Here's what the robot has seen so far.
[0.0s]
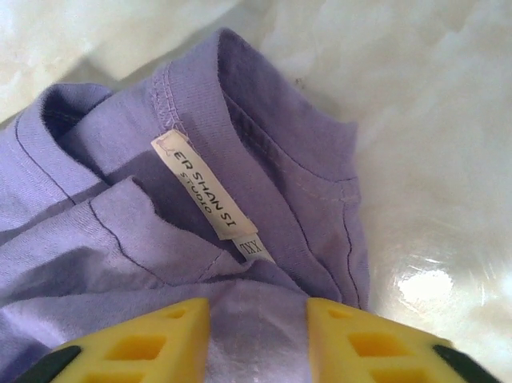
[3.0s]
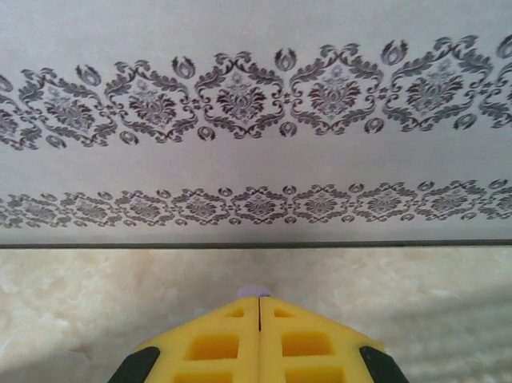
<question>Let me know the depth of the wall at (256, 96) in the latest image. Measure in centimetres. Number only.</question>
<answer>20</answer>
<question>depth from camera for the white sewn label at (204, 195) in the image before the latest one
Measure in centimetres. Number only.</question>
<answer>10</answer>
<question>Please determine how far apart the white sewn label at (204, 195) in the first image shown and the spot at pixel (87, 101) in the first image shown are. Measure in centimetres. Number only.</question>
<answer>5</answer>
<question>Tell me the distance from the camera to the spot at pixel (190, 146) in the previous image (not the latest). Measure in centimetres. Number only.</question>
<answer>9</answer>
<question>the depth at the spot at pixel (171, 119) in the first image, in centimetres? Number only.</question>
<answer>9</answer>
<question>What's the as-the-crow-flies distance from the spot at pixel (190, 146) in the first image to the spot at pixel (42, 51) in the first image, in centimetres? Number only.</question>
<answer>8</answer>
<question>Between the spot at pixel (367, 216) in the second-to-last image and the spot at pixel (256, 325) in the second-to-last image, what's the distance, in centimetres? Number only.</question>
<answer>5</answer>
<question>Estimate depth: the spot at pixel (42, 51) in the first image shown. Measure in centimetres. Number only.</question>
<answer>11</answer>
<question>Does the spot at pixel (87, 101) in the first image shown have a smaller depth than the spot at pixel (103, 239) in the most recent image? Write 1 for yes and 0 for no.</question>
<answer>1</answer>
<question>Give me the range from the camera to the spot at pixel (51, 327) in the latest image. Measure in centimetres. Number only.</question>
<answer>34</answer>
